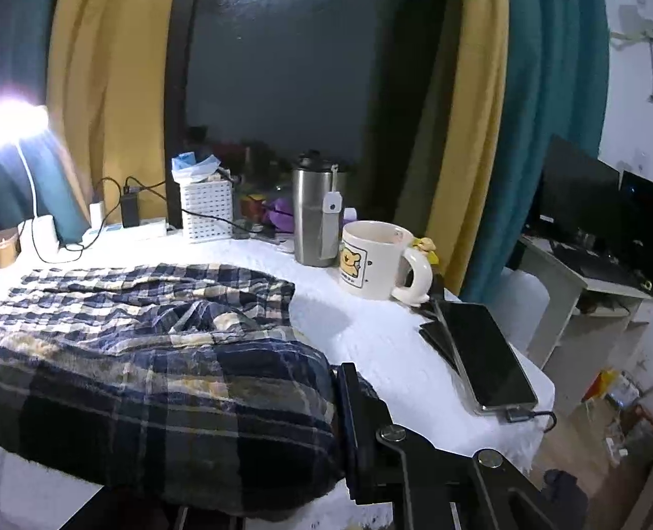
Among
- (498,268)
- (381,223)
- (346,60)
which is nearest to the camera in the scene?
(381,223)

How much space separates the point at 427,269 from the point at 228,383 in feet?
1.08

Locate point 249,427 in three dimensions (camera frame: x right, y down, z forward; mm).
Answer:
(-18, 37, 63)

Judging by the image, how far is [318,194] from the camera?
437 mm

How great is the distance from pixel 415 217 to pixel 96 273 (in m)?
0.71

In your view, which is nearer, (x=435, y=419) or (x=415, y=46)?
(x=435, y=419)

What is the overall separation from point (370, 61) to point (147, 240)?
26.03 inches

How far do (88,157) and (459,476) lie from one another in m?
0.74

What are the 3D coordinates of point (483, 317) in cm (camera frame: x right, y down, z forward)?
(19.1, 6.1, 34.2)

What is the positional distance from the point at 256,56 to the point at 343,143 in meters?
0.30

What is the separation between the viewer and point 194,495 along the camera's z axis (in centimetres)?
4.7

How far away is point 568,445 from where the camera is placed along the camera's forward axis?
87.4cm

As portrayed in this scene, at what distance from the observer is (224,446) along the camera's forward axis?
5.7cm

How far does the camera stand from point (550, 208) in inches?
35.13

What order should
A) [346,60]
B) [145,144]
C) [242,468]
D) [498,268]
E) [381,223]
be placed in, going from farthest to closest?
1. [498,268]
2. [346,60]
3. [145,144]
4. [381,223]
5. [242,468]

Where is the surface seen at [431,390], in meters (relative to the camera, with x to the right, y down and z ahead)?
(0.099, 0.115, 0.263)

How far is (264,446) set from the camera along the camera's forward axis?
60 mm

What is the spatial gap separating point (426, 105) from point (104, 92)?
2.371 feet

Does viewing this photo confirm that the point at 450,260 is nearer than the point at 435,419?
No

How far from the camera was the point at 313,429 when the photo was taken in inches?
2.76

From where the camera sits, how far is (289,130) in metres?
0.67

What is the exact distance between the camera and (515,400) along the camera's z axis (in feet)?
0.76

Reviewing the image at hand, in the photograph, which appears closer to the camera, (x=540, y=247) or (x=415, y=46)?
(x=415, y=46)
